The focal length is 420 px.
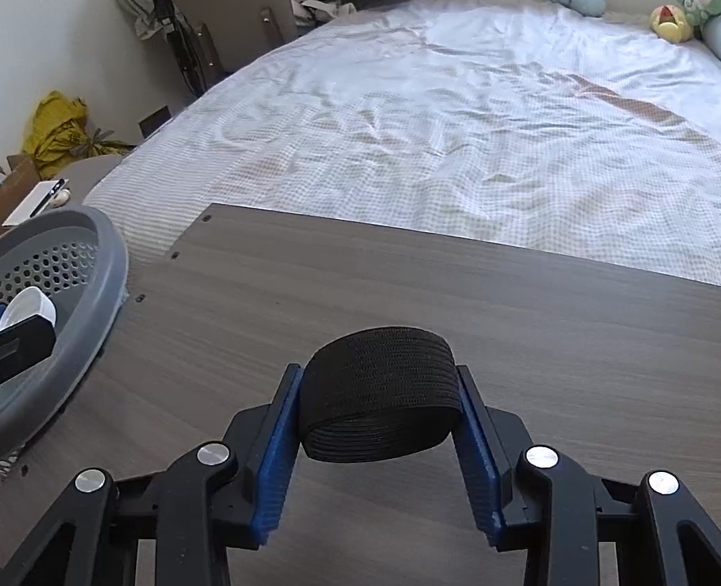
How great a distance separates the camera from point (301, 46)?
953 millimetres

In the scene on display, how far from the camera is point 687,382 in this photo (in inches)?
6.24

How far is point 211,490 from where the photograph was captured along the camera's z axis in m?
0.07

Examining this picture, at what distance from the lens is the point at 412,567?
0.14 metres

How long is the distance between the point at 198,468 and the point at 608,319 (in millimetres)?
201

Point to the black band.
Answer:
(381, 402)

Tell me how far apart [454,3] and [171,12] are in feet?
3.28

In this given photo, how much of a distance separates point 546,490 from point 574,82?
0.77 metres

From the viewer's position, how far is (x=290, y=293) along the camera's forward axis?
9.60 inches

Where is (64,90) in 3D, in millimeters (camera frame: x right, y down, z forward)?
(-1068, -698, 1099)

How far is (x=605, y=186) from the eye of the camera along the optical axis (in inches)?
16.24

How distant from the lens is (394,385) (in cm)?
9.9

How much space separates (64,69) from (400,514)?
1.66 meters

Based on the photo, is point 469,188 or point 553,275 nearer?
point 553,275

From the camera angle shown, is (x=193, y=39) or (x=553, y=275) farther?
(x=193, y=39)

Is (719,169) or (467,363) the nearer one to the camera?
(467,363)

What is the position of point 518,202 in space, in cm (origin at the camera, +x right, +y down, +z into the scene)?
(16.6, -9.4, 41.5)

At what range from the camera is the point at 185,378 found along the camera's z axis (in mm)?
215
